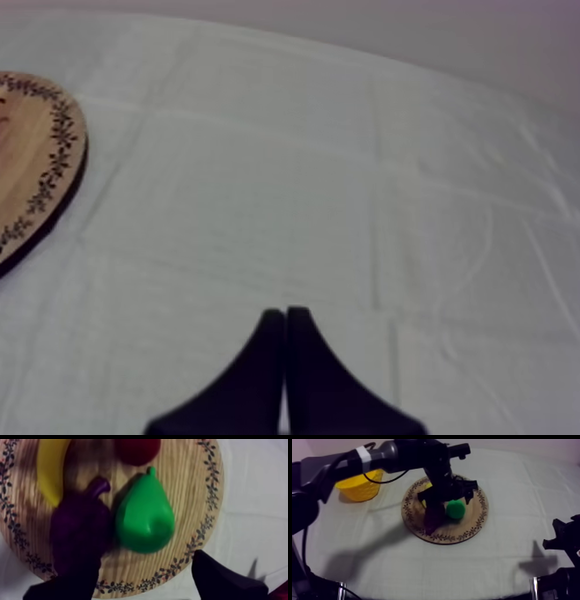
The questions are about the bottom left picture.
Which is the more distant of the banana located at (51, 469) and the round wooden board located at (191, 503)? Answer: The round wooden board.
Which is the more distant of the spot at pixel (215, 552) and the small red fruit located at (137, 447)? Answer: The spot at pixel (215, 552).
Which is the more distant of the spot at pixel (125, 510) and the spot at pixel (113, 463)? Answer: The spot at pixel (113, 463).
